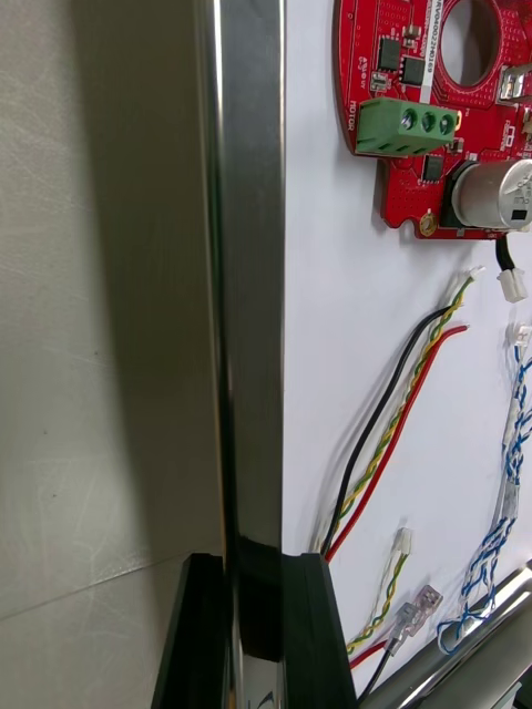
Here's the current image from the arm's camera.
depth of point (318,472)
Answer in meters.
Around 0.166 m.

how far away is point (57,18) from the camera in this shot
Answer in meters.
Around 0.080 m.

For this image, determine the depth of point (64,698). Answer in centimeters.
Around 12.7 cm.

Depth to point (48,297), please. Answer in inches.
Around 3.7 in.

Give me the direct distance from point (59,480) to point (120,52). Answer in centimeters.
Around 9.6 cm.

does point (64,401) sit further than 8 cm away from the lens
Yep.

